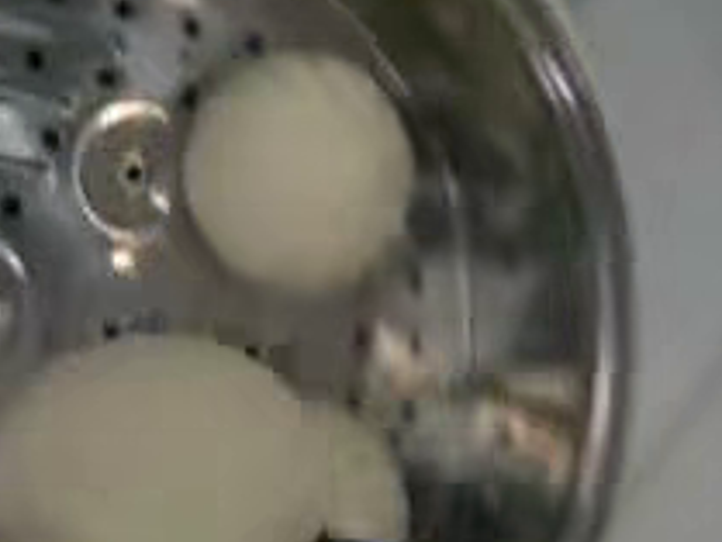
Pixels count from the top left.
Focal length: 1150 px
<question>Tell me how far into the scene the surface at <644, 384> sits, measured from the camera.</question>
<answer>About 671 mm from the camera.</answer>
<question>Tell me how far into the scene the surface at <720, 509> sits, measured from the camera.</question>
<answer>About 627 mm from the camera.</answer>
<question>Tell me how far into the scene the surface at <564, 160> sits, measured from the camera.</question>
<answer>About 392 mm from the camera.</answer>
<question>Tell me how far into the scene the surface at <640, 295> sits, measured from the camera.</question>
<answer>About 669 mm from the camera.</answer>
<question>Tell me how far into the scene the surface at <602, 32> sits, measured from the camera.</question>
<answer>About 660 mm from the camera.</answer>
<question>Tell me how far into the scene the surface at <640, 115> sits, measured from the camera.</question>
<answer>About 673 mm from the camera.</answer>
